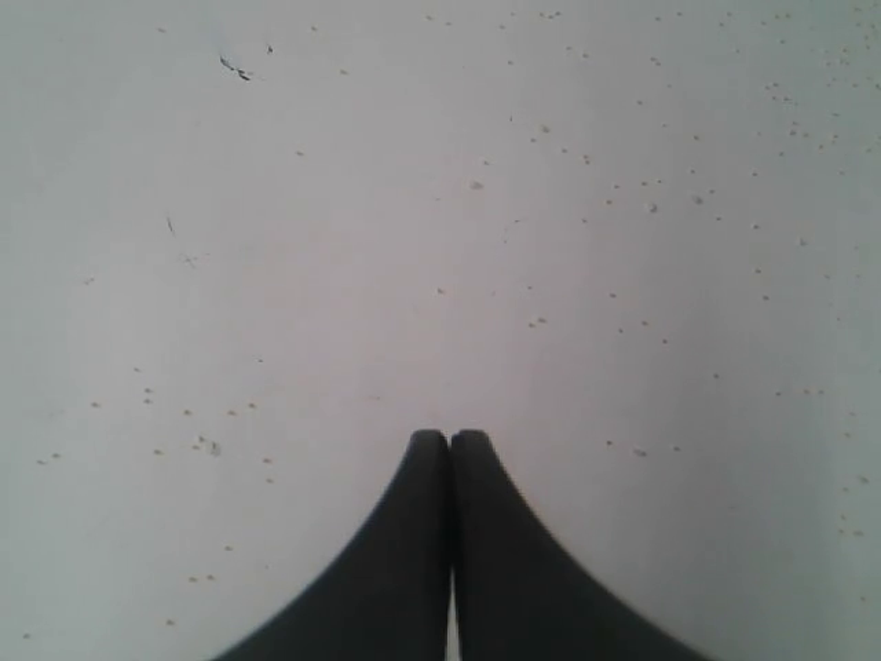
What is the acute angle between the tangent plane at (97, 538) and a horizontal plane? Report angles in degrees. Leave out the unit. 0
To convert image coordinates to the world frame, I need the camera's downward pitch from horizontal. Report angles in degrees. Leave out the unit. 78
